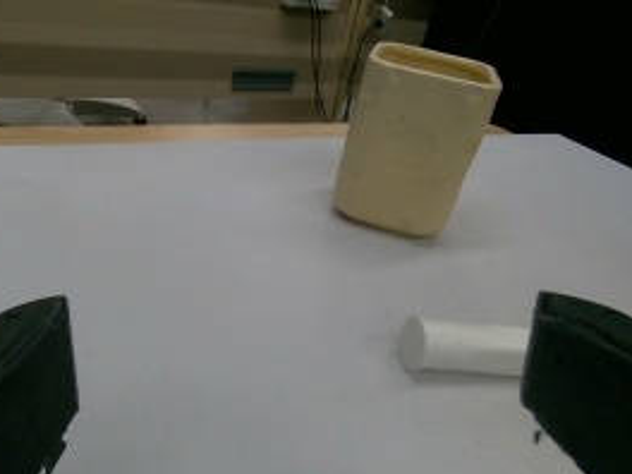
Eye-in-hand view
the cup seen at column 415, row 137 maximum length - 12.9cm
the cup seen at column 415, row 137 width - 7.9cm
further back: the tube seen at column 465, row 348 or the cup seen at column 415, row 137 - the cup
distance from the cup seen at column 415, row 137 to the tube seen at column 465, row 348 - 14.4cm
